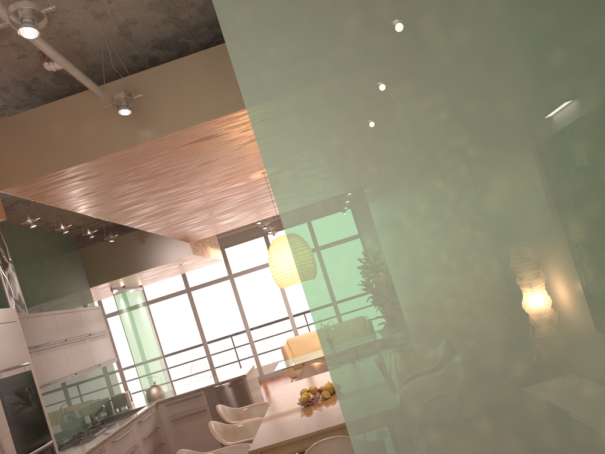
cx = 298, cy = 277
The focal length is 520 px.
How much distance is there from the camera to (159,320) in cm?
1182

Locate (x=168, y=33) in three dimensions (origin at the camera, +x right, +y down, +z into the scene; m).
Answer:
(-0.78, -1.45, 3.11)

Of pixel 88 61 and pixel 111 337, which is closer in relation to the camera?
pixel 88 61

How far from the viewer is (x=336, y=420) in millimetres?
3463

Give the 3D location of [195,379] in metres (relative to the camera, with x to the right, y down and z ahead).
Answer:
(-2.34, 2.30, 11.77)

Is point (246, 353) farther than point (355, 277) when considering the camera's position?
Yes

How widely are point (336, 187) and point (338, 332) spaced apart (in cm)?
53

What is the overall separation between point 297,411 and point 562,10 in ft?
10.2

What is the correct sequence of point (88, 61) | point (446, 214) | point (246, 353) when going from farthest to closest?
point (246, 353), point (88, 61), point (446, 214)

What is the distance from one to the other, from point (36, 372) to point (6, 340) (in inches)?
35.9

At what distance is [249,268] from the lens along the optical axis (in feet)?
38.4

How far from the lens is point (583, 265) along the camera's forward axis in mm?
1859

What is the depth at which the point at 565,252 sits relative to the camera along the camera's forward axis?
73.3 inches

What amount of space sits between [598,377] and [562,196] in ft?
2.15

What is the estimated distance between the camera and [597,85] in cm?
186

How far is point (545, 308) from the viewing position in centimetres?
186

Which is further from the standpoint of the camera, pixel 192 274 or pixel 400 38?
pixel 192 274

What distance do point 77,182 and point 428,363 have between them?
2566 mm

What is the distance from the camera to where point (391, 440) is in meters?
1.89

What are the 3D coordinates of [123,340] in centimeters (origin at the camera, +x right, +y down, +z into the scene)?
(-398, 142, 1187)

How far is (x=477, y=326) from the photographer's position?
6.16 feet

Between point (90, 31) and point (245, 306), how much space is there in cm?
909

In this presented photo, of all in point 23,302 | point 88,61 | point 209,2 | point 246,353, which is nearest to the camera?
point 209,2
